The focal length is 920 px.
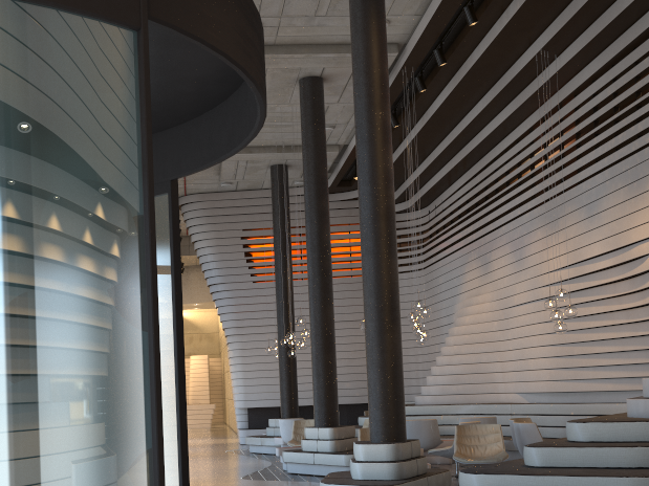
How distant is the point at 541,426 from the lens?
1440cm

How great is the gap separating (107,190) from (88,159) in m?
0.10

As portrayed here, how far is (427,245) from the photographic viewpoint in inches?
859

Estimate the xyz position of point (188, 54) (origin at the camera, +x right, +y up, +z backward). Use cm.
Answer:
(-58, 80, -403)

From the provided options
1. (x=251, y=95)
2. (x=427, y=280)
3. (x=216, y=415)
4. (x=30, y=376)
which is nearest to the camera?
(x=30, y=376)

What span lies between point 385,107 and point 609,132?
12.4 ft

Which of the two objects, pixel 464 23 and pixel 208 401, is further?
pixel 208 401

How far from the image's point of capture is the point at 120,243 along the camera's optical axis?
2694mm

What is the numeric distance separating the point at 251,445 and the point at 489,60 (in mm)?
9527

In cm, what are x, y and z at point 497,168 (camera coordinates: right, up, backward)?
(304, 130, -1682)

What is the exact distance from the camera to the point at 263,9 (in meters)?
12.2

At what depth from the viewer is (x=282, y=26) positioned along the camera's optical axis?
12754mm

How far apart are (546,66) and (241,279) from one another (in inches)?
428

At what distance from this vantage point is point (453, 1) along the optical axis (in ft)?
38.9

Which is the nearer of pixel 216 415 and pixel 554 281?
pixel 554 281

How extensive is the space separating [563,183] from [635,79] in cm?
223

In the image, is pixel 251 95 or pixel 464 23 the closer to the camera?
pixel 251 95

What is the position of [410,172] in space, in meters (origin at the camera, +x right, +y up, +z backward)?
(1.80, 1.46, -19.94)

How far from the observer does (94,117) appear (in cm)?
270

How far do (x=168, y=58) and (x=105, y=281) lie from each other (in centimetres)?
167

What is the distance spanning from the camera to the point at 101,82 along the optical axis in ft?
8.96

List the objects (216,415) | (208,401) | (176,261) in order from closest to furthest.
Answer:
(176,261)
(208,401)
(216,415)

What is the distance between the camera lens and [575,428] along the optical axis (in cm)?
786
